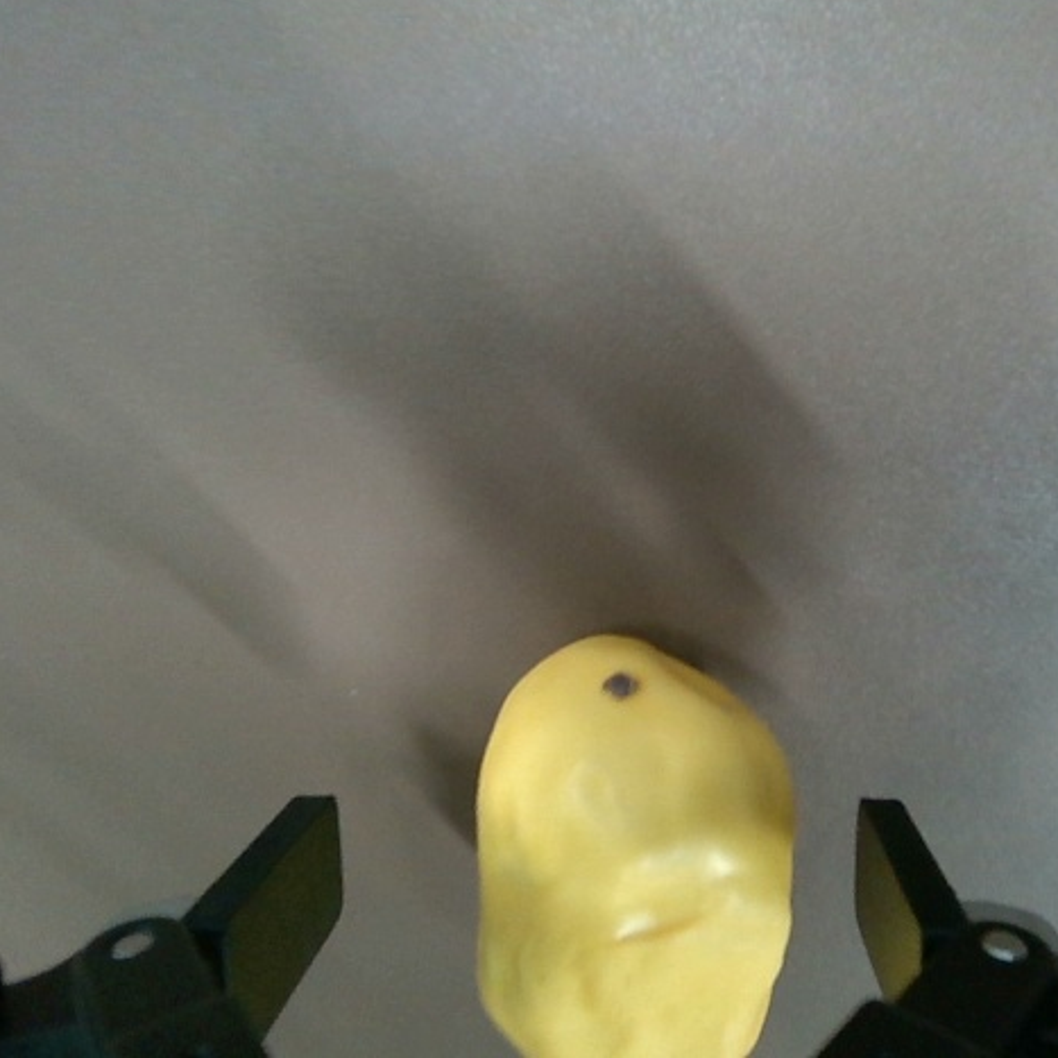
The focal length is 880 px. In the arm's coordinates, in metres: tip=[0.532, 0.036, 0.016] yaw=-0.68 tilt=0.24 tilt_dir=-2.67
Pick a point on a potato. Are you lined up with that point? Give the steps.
Potato: pixel (637, 857)
Where the gripper would land: (599, 855)
Error right in the image ≈ 0.012 m
Error up in the image ≈ 0.029 m
Image right, in the arm's axes = (cos(yaw), sin(yaw)) = (cos(-0.68), sin(-0.68)) = (0.778, -0.629)
Image up, in the arm's axes = (-sin(yaw), cos(yaw)) = (0.629, 0.778)
Move = error right × image right + error up × image up = 0.012 × (0.778, -0.629) + 0.029 × (0.629, 0.778) = (0.028, 0.015) m
New position = tip + move = (0.532, 0.036) + (0.028, 0.015) = (0.560, 0.051) m
Length of the move = √(0.028² + 0.015²) = 0.032 m
Lined up (within 0.02 m)? 0.032 ≥ 0.02, so no
